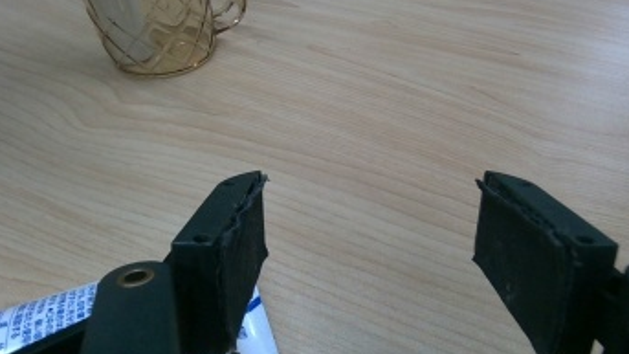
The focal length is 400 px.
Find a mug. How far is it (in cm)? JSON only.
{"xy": [154, 17], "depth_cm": 23.4}
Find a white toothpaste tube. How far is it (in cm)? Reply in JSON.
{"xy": [11, 327], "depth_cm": 9.9}
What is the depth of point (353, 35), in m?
0.300
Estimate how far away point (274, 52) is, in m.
0.281
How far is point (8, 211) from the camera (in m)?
0.181
